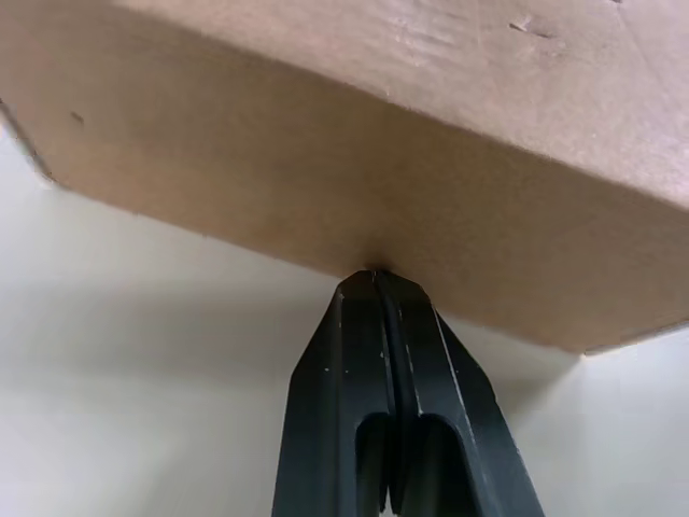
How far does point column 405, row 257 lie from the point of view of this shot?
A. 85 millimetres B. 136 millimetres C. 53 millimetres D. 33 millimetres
A. 85 millimetres
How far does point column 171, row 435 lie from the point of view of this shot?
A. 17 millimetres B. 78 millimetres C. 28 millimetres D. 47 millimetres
B. 78 millimetres
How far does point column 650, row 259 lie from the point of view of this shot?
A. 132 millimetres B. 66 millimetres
B. 66 millimetres
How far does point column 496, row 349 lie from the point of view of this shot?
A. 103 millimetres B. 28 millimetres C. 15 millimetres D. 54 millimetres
A. 103 millimetres
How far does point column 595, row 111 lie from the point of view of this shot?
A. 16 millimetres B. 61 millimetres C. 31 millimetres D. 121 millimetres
B. 61 millimetres
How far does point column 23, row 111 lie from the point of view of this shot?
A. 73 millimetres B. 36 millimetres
A. 73 millimetres
